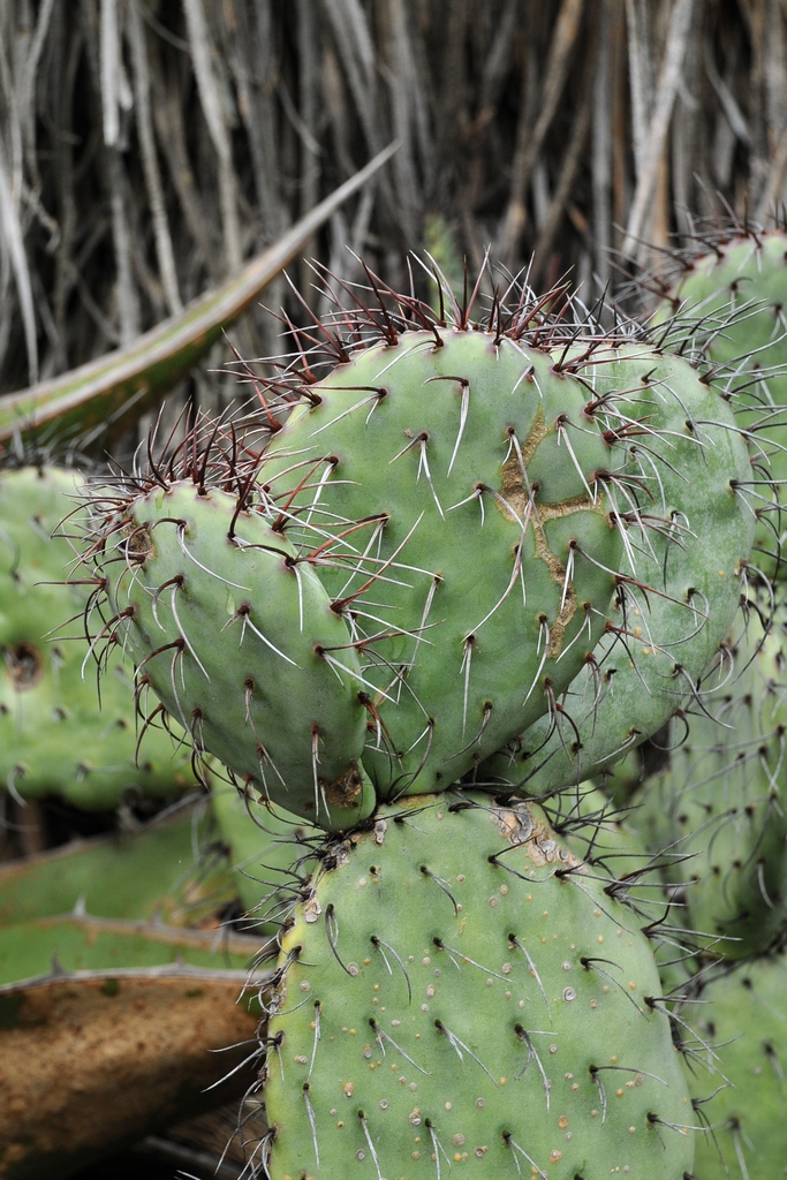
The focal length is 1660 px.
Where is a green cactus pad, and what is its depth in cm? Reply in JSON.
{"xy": [454, 535], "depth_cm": 65.5}
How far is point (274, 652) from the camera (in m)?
0.608
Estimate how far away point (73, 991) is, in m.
0.875
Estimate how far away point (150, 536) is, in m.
0.613
